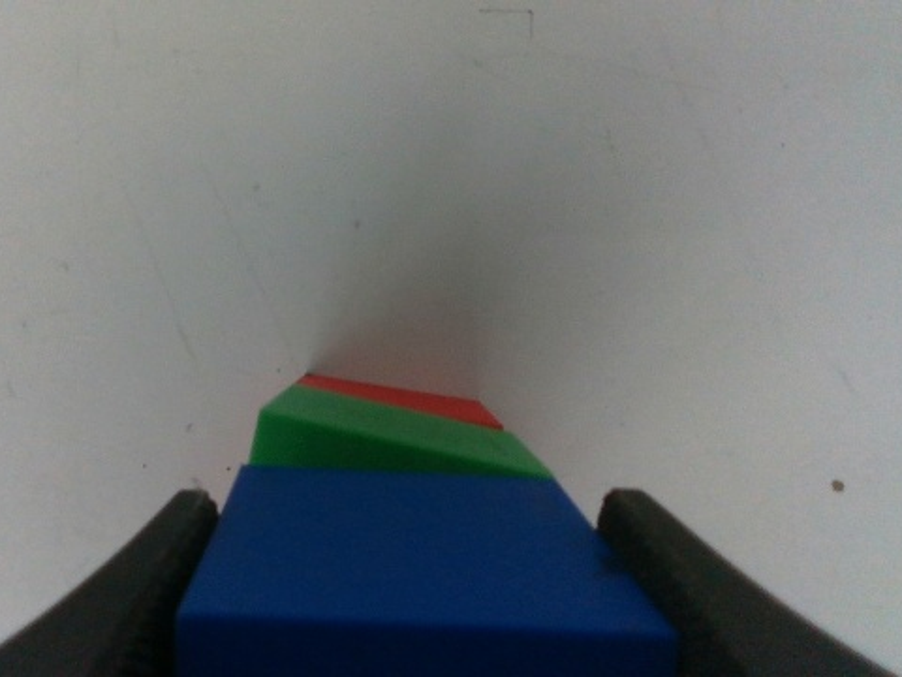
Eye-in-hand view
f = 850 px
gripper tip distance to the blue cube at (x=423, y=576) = 17 mm
